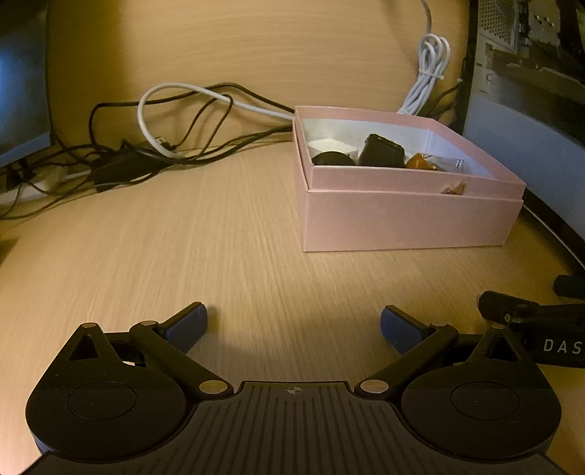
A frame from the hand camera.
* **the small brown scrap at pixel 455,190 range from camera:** 18.3 centimetres
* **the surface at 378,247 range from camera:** 21.3 centimetres
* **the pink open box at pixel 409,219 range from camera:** 19.8 centimetres
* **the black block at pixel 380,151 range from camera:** 27.8 centimetres
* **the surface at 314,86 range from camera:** 35.7 centimetres
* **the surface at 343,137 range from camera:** 33.7 centimetres
